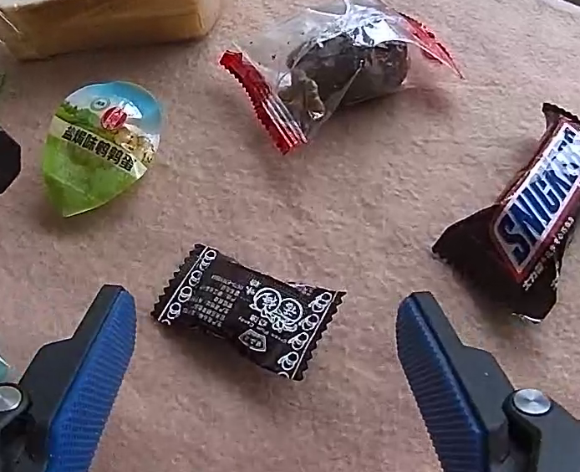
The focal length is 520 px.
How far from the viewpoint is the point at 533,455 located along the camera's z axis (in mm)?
69

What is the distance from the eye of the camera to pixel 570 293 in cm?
14.9

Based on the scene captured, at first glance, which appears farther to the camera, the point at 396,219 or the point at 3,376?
the point at 396,219

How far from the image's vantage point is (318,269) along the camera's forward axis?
0.158 m

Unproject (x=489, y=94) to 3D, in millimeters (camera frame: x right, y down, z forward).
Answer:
(81, -55, 192)

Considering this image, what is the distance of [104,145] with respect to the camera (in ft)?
0.536

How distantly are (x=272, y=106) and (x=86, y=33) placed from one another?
0.092 meters

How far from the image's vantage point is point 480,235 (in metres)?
0.150

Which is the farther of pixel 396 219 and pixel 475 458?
pixel 396 219

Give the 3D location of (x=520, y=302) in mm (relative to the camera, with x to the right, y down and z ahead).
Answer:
(68, 21, 142)

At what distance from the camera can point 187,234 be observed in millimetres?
164

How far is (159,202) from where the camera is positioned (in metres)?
0.171

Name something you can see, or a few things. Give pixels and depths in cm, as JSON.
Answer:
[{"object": "black candy wrapper", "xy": [248, 311], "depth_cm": 14.0}, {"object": "chocolate bar", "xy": [549, 209], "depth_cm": 14.3}]

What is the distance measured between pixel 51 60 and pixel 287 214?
137 millimetres

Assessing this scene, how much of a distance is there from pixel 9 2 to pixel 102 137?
0.283 ft

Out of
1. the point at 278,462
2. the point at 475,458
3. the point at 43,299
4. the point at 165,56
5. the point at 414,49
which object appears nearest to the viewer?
the point at 475,458

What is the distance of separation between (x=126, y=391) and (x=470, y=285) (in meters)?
0.107

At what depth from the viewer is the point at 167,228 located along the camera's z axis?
16.6 cm
